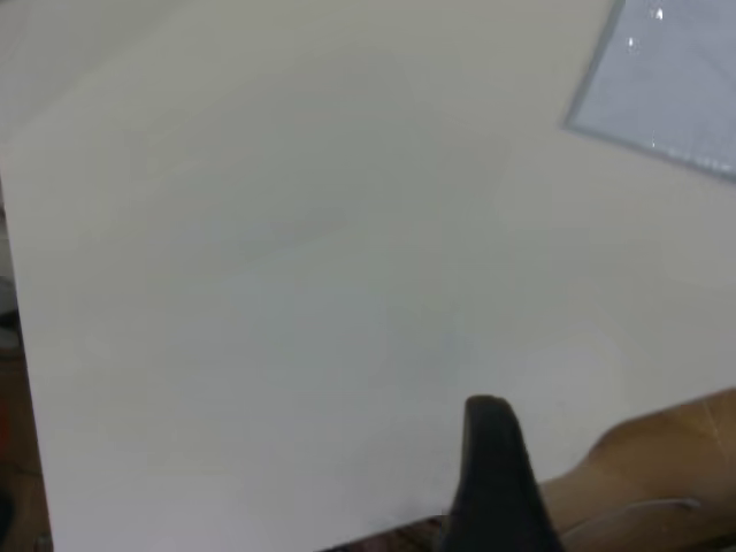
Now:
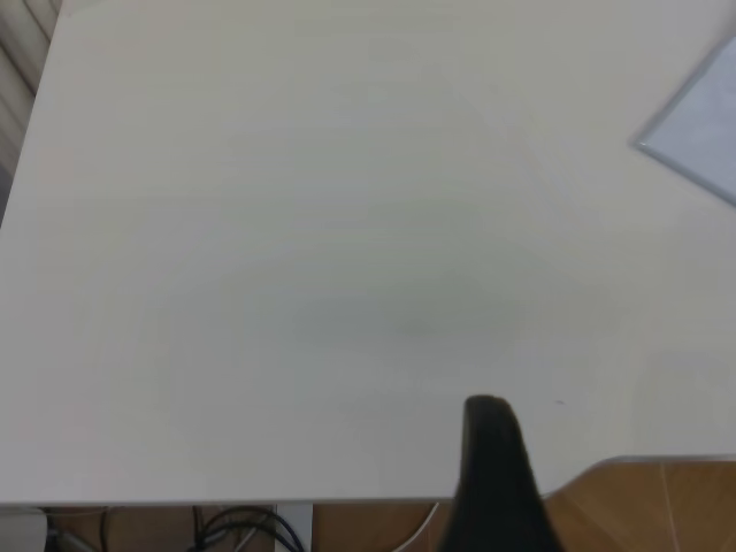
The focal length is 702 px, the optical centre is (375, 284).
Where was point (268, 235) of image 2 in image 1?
[267, 313]
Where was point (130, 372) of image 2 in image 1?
[194, 473]
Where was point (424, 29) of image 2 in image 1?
[341, 63]
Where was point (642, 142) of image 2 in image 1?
[570, 121]
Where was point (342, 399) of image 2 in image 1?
[378, 444]
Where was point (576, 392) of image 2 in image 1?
[572, 378]
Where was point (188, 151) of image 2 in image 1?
[168, 254]
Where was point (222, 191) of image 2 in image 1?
[213, 284]
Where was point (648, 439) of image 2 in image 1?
[641, 402]
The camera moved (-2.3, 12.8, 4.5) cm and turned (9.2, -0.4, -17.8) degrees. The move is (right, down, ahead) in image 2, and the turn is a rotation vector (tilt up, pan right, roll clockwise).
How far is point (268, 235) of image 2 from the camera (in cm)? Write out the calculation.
Same point in image 1: (267, 313)
Lens distortion: small
With the camera's turn undone = (267, 313) rotated by (-9.2, 0.4, 17.8) degrees = (249, 391)
Shift in y = 391 - 235 = 156 px
Pixels from centre = 391 - 284 = 107 px
Depth = (focal length × move down - pixels from centre × move ahead) / shift = (702 × 12.8 - 107 × 4.5) / 156 = (8985.6 - 481.5) / 156 = 8504.1 / 156 = 54.5 cm
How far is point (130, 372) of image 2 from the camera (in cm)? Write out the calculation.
Same point in image 1: (194, 473)
Lens distortion: small
With the camera's turn undone = (194, 473) rotated by (-9.2, 0.4, 17.8) degrees = (121, 529)
Shift in y = 529 - 372 = 157 px
Pixels from centre = 529 - 284 = 245 px
Depth = (focal length × move down - pixels from centre × move ahead) / shift = (702 × 12.8 - 245 × 4.5) / 157 = (8985.6 - 1102.5) / 157 = 7883.1 / 157 = 50.2 cm
